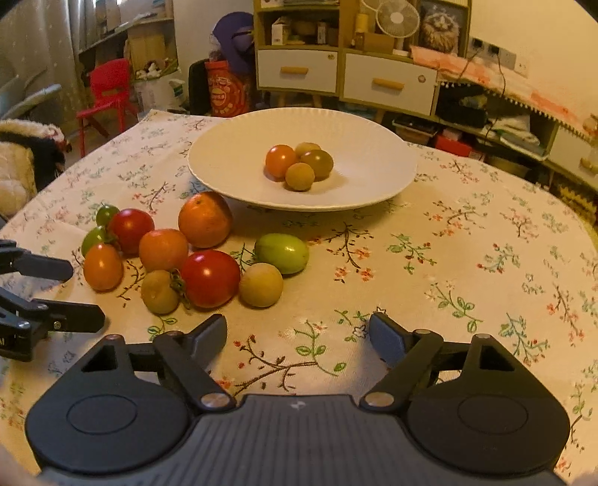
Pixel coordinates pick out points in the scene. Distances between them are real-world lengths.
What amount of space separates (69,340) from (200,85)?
57.46 inches

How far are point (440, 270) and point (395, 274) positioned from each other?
0.121 feet

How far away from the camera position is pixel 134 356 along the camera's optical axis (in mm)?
77

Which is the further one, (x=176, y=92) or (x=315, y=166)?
(x=176, y=92)

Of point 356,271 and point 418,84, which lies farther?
point 418,84

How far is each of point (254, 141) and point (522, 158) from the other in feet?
3.825

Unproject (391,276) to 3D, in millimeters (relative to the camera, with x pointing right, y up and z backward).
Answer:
(65, -15, -184)

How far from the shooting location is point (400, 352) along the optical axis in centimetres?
9.9

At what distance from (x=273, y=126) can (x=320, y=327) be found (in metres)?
0.245

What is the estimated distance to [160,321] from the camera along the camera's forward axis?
16.2cm

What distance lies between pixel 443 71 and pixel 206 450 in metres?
1.147

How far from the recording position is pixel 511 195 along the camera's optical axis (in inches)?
10.27

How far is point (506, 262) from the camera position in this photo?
186 mm

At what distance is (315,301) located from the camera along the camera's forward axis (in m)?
0.171

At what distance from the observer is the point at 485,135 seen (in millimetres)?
827

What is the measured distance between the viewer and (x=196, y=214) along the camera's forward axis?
187mm

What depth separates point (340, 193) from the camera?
228mm

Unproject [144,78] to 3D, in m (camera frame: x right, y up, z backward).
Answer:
(-0.866, 1.000, -1.169)

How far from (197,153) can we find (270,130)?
0.338 feet

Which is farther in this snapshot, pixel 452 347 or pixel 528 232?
pixel 528 232

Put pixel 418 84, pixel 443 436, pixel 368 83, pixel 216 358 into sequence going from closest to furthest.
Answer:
pixel 443 436 → pixel 216 358 → pixel 418 84 → pixel 368 83

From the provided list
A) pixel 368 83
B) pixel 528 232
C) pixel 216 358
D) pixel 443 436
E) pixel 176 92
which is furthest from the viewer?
pixel 176 92

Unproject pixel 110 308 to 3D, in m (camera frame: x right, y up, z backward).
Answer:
(-0.135, -0.039, -0.167)
